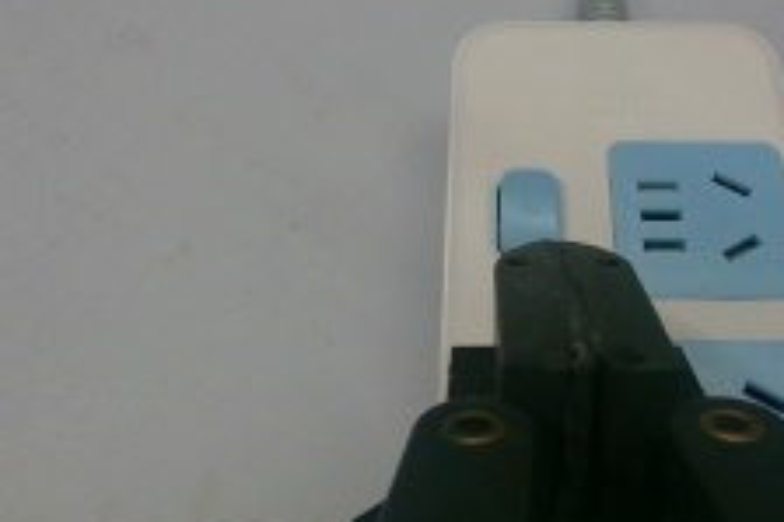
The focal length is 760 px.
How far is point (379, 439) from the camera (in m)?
0.154
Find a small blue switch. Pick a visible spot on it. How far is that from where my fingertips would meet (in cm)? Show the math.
Where the fingertips would meet: at (548, 306), depth ≈ 11.2 cm
Small blue switch: at (530, 208), depth ≈ 14.2 cm
Forward = object depth - fingertip depth = 14.2 - 11.2 = 3.0 cm
Right of the fingertips ≈ -0.1 cm
Down from the fingertips ≈ -1.6 cm
Total distance = sqrt(forward^2 + right^2 + down^2) = sqrt(3.0^2 + (-0.1)^2 + (-1.6)^2) = 3.4 cm
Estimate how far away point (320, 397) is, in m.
0.158
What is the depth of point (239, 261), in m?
0.172
